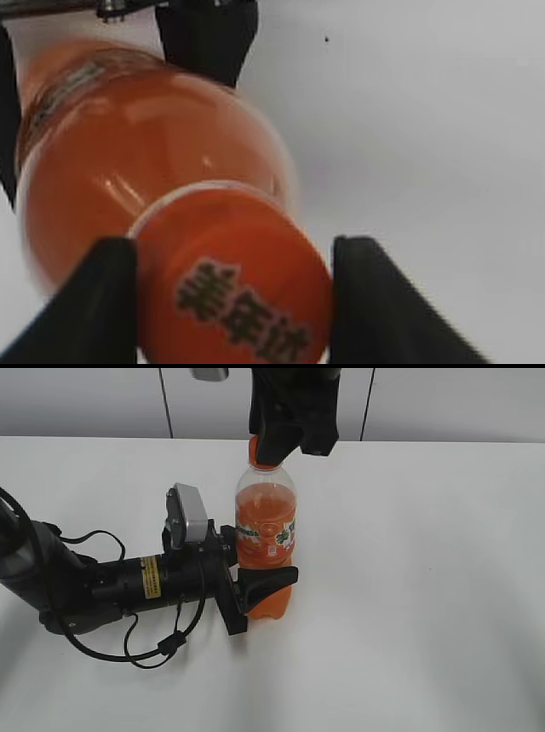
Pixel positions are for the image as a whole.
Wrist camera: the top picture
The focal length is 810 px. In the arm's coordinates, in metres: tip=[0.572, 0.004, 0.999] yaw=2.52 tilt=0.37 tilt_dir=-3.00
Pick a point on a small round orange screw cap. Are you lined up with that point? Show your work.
Small round orange screw cap: at (237, 318)
Spot straight below the gripper: (237, 299)
Gap right in the picture ~ -0.002 m
Gap up in the picture ~ 0.001 m
Picture right, in the arm's axes = (cos(yaw), sin(yaw)) = (cos(2.52), sin(2.52)) = (-0.813, 0.582)
Picture up, in the arm's axes = (-sin(yaw), cos(yaw)) = (-0.582, -0.813)
Move = gap right * picture right + gap up * picture up = -0.002 * (-0.813, 0.582) + 0.001 * (-0.582, -0.813) = (0.001, -0.002) m
New position = tip + move = (0.572, 0.004) + (0.001, -0.002) = (0.573, 0.002) m
Distance to move = sqrt(0.001**2 + (-0.002)**2) = 0.002 m
Lined up (within 0.02 m)? 0.002 < 0.02, so yes
